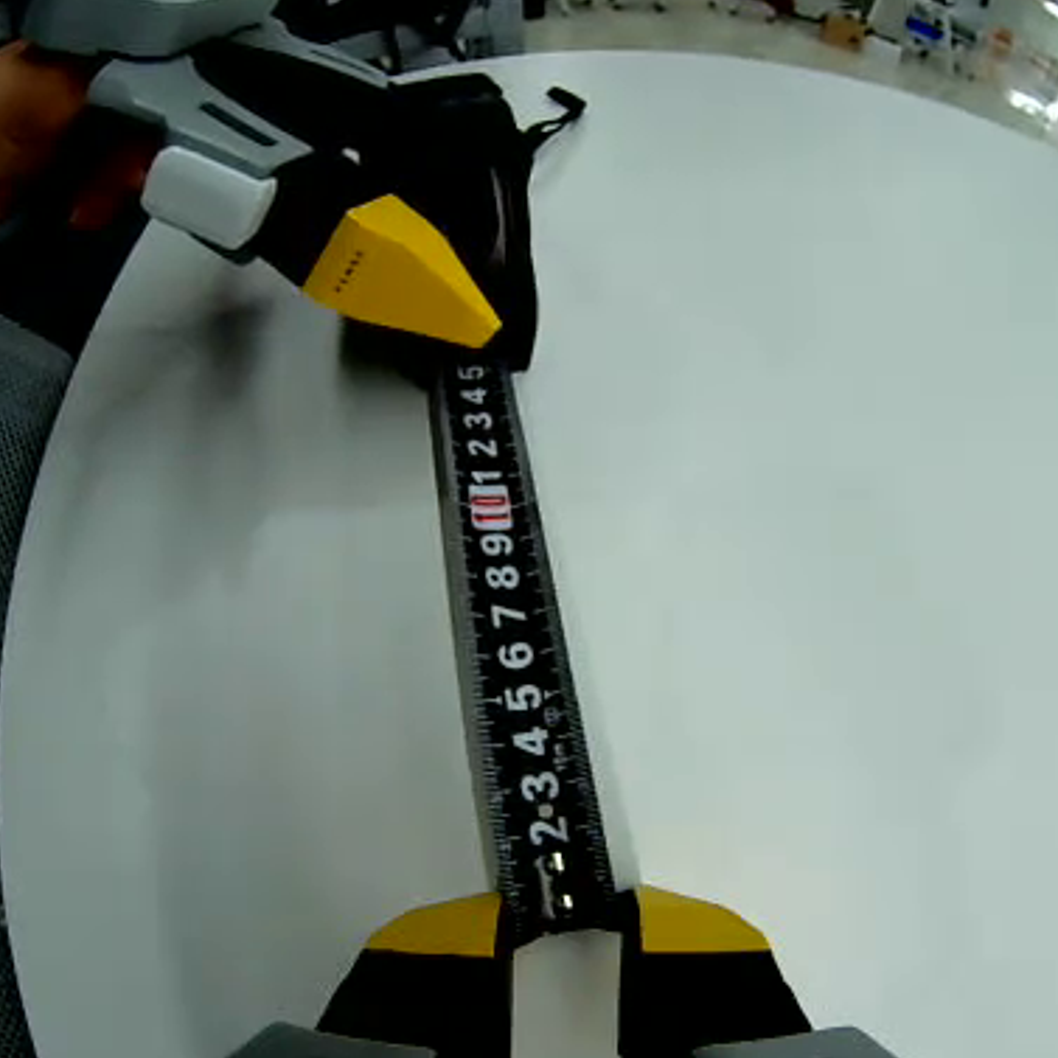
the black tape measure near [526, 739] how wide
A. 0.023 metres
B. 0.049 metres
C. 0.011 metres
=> A
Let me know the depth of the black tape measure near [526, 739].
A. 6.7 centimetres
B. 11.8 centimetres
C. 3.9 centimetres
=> B
